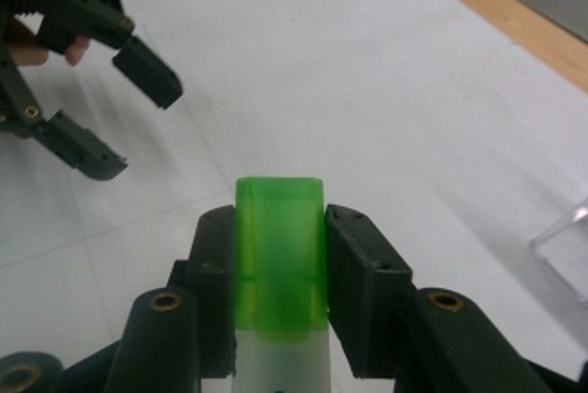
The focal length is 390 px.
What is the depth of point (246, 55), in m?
0.326
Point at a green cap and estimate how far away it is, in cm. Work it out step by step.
Location: (281, 306)
Opposite edges: (281, 178), (281, 339)
Apparent span = 339 − 178 = 161 px
Actual span ≈ 3.6 cm
Depth = focal length × actual span ÷ apparent span = 390 × 3.6 ÷ 161 = 8.7 cm
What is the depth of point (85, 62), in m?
0.313
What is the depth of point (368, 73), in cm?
31.9
